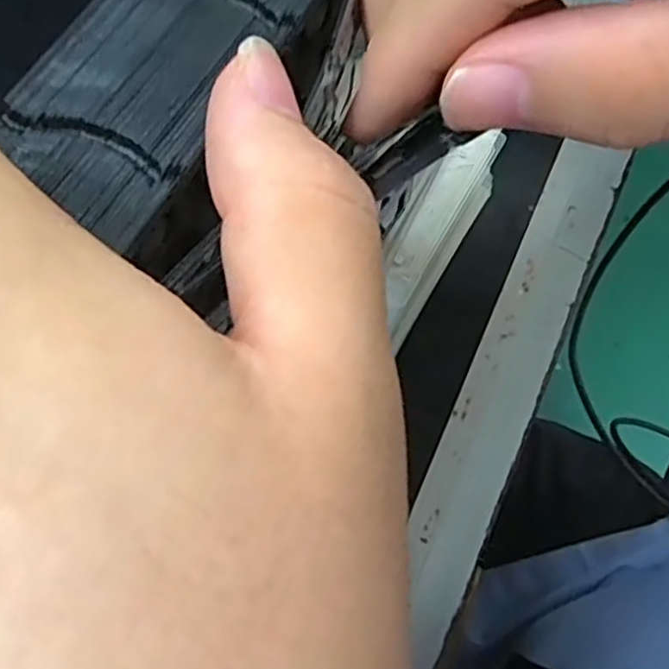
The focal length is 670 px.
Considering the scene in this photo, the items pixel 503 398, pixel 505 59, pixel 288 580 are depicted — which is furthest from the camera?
pixel 503 398

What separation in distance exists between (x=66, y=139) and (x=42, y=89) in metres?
0.011

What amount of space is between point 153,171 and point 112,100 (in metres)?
0.015

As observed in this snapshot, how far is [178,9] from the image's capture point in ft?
0.370

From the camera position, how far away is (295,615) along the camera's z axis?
6.4cm

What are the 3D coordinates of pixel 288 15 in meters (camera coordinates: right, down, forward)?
(-0.008, -0.056, 0.114)

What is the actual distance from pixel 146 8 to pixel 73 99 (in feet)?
0.071

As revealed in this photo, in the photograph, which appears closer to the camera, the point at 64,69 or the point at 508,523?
the point at 64,69

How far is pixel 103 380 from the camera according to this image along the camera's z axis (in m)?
0.064

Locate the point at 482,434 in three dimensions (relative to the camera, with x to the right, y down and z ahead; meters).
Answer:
(0.050, 0.034, 0.236)

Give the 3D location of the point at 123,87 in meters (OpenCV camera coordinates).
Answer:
(-0.035, -0.041, 0.109)

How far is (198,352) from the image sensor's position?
2.83 inches

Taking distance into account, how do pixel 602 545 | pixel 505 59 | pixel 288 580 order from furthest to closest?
1. pixel 602 545
2. pixel 505 59
3. pixel 288 580

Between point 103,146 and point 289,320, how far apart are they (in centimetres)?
5.0

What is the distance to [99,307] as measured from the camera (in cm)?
6.9

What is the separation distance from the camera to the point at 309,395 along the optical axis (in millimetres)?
75

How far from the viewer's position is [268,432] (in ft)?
0.231

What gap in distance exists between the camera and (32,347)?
64 millimetres

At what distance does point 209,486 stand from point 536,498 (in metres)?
0.408

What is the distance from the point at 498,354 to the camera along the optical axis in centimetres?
24.4

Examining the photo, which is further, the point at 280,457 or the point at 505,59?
the point at 505,59

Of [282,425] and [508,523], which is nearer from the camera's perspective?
[282,425]
